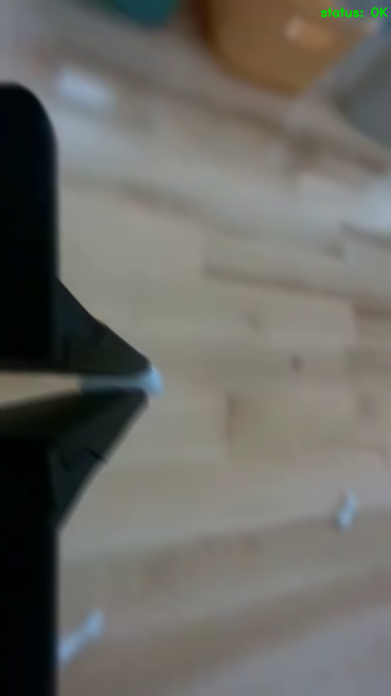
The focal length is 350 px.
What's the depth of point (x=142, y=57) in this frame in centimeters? 28.6 centimetres
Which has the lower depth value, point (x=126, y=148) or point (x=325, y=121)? point (x=126, y=148)
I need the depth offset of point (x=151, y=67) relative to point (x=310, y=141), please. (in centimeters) -6.9 centimetres
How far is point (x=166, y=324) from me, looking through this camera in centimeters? 24.2 centimetres
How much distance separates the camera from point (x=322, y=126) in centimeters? 37.1 centimetres
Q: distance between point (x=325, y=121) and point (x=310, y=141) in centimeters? 4.4 centimetres
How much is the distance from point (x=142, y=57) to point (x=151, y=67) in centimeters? 1.0 centimetres
